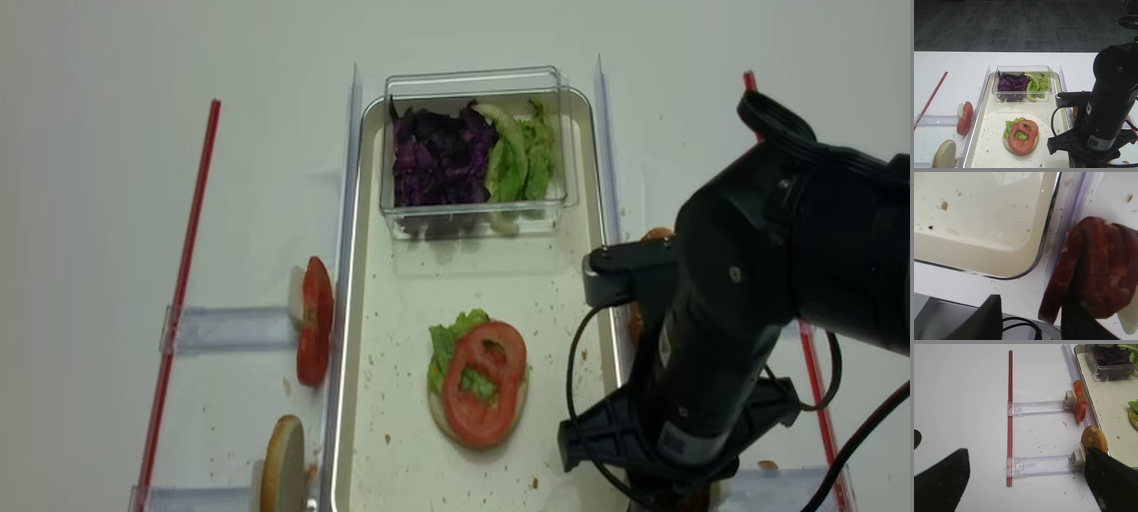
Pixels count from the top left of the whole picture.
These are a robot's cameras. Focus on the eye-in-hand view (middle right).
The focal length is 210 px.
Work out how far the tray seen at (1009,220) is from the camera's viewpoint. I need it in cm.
16
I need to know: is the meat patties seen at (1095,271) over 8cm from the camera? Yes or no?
yes
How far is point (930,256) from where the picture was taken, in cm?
16
